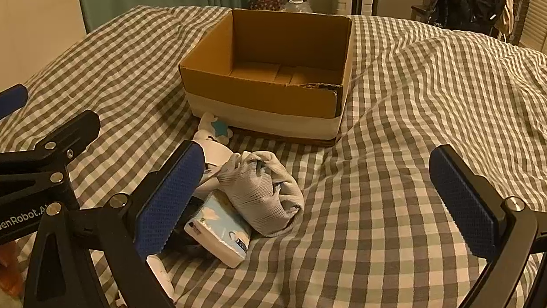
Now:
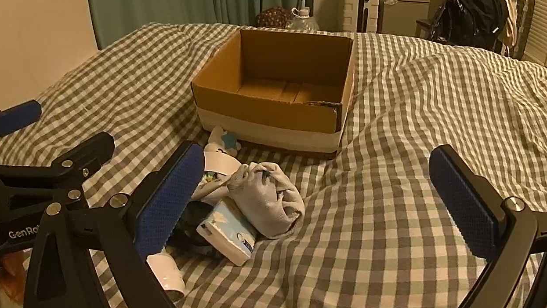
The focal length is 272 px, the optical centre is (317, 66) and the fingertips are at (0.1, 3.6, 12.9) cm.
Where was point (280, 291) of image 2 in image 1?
[280, 298]
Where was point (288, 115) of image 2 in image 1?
[283, 99]
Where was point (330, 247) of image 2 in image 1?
[336, 247]
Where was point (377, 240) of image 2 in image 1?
[389, 239]
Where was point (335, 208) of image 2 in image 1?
[339, 202]
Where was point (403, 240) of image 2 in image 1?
[418, 238]
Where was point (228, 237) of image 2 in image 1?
[219, 237]
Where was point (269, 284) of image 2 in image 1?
[267, 290]
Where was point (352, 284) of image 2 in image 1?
[363, 290]
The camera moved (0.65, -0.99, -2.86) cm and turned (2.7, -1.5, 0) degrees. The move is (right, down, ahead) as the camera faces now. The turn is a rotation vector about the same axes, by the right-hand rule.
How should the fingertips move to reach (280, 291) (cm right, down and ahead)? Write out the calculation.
Match in image 1: (280, 298)
Lens distortion: noticeable, but triangulation still works here
With the camera's turn undone = (280, 298) rotated by (-2.7, 1.5, 0) degrees = (286, 320)
Disparity in y = 320 - 291 = 29 px
Pixels from centre = 320 - 66 = 254 px
Depth = (focal length × move down - pixels from centre × move ahead) / disparity = (272 × (-0.99) - 254 × (-2.86)) / 29 = (-269.28 - (-726.44)) / 29 = 457.16 / 29 = 15.8 cm
Right of the camera ≈ -2.9 cm
Down from the camera ≈ 17.7 cm
Offset = (right, down, depth) - fingertips = (-2.9, 17.7, 15.8) - (0.1, 3.6, 12.9) = (-3.0, 14.1, 2.9) cm
Would the fingertips close on that exact spot? no
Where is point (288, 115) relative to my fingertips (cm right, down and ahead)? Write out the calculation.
Match in image 1: (283, 99)
Lens distortion: small
With the camera's turn undone = (283, 99) rotated by (-2.7, 1.5, 0) degrees = (290, 112)
Disparity in y = 112 - 115 = -3 px, too small to triangulate
Estimated depth ≈ 34.6 cm
Right of the camera ≈ -3.8 cm
Down from the camera ≈ 6.4 cm
Offset = (right, down, depth) - fingertips = (-3.8, 6.4, 34.6) - (0.1, 3.6, 12.9) = (-3.9, 2.8, 21.7) cm
Would the fingertips close on that exact spot? no
